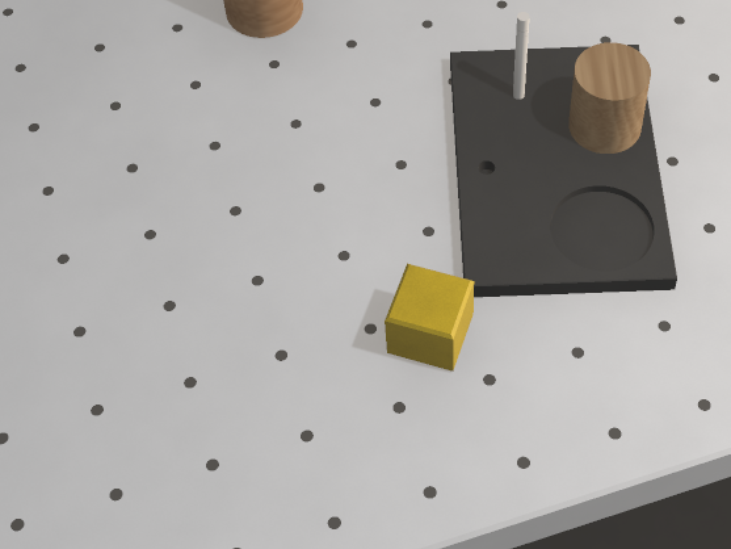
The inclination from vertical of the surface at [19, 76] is 90 degrees.
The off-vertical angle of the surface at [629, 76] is 90 degrees.
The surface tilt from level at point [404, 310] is 0 degrees.
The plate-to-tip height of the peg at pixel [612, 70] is 4 centimetres.
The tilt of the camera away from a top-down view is 33 degrees.
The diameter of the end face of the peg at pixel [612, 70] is 4 centimetres.
